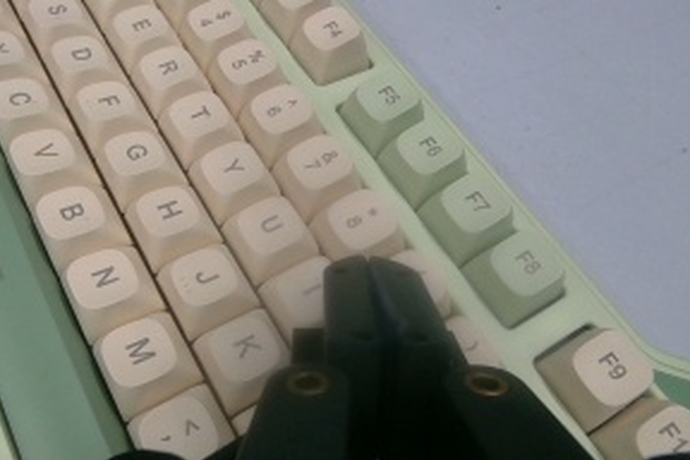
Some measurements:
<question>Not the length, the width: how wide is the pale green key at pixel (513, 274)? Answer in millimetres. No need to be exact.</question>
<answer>19 millimetres</answer>
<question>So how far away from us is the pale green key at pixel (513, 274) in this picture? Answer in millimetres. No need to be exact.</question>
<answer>118 millimetres</answer>
